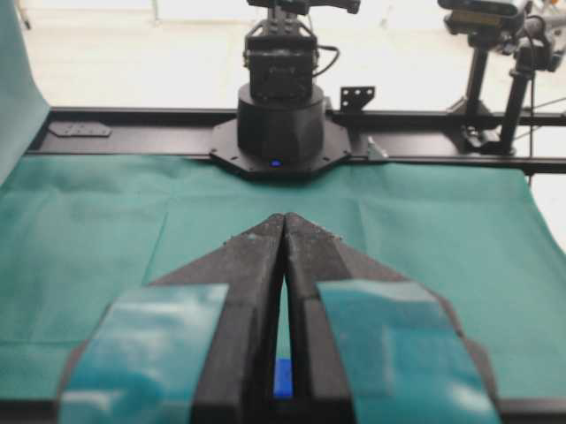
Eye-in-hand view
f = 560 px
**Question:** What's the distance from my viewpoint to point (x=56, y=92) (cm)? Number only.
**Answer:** 267.2

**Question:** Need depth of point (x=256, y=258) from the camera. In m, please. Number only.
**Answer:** 0.091

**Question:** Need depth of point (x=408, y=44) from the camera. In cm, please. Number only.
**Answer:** 338.7

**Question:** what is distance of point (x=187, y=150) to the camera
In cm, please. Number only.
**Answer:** 84.2

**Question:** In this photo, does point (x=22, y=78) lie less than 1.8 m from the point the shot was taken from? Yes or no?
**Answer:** yes

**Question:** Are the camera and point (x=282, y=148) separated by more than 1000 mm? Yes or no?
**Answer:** no

